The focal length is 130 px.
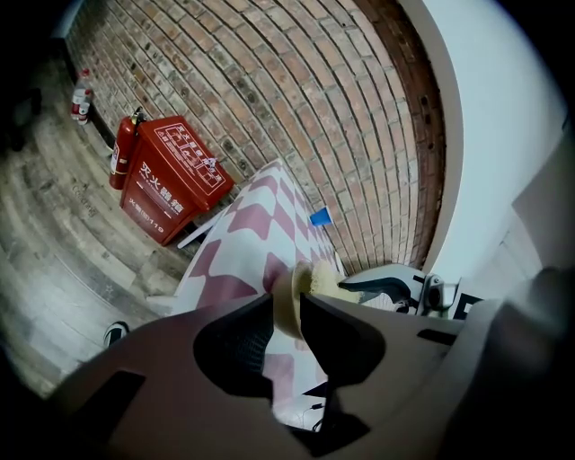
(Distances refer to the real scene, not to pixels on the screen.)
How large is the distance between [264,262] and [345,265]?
93.8 cm

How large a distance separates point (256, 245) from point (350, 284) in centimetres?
14.0

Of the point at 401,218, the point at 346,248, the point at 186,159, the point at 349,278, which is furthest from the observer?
the point at 346,248

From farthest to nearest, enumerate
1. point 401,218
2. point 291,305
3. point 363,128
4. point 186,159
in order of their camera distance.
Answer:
point 401,218 > point 363,128 > point 186,159 > point 291,305

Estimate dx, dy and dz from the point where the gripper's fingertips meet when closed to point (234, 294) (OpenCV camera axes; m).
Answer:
(-0.063, 0.013, 0.017)

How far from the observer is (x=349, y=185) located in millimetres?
550

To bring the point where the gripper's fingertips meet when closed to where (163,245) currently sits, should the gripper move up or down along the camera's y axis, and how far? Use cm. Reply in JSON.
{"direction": "down", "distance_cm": 3.7}

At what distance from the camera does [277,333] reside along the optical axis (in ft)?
0.514

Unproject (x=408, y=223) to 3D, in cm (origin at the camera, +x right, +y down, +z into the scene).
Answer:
(73.0, -3.8, 66.7)

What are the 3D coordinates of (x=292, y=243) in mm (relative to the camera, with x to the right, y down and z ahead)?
(10, 30, 303)

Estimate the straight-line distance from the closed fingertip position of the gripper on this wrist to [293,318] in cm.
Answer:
4.5

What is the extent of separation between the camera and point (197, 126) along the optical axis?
397mm

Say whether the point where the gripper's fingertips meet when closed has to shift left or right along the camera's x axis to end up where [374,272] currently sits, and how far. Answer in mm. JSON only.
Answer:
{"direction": "right", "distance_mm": 107}

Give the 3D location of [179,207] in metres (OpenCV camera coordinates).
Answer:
(-0.393, -0.082, 0.415)

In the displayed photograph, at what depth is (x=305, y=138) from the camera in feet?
1.434

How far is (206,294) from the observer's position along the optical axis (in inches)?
4.91

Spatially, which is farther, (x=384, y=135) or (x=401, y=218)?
(x=401, y=218)

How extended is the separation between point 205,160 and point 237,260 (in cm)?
47.4

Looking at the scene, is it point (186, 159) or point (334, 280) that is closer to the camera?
point (334, 280)

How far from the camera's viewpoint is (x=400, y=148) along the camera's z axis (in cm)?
41.6

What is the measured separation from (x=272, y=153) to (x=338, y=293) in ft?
1.654

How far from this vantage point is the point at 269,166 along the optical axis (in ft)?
1.406

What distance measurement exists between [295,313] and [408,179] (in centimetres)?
74.6

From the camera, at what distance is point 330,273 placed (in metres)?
0.177

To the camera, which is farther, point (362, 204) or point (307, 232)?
point (362, 204)

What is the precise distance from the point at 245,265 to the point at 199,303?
68 millimetres

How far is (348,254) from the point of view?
2.883 feet
